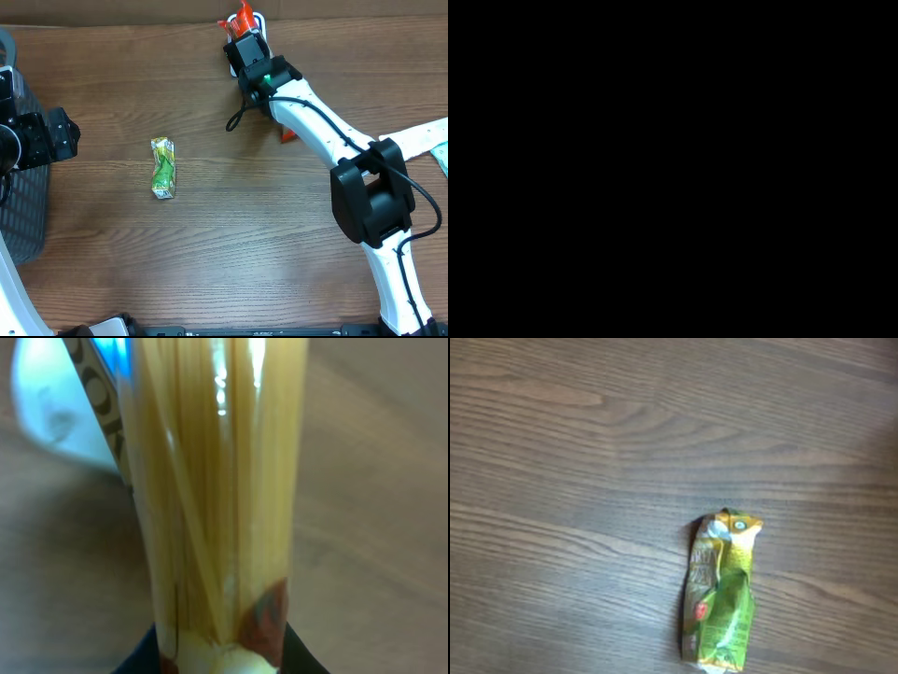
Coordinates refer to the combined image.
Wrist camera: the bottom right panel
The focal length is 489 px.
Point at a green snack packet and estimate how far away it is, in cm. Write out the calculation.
Pixel: (721, 592)
Edges: (684, 588), (752, 594)
Apparent size = sqrt((752 - 684)^2 + (594 - 588)^2) = 68 px
True size ≈ 5.7 cm
Distance = focal length * true size / apparent size = 489 * 5.7 / 68 = 41.0 cm
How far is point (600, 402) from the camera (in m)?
0.43
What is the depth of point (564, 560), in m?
0.42
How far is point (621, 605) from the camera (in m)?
0.42
